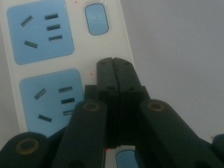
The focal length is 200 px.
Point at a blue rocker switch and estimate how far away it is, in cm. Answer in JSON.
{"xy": [97, 18], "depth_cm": 11.4}
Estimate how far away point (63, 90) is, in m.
0.110
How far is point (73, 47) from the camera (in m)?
0.112
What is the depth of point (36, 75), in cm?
11.1
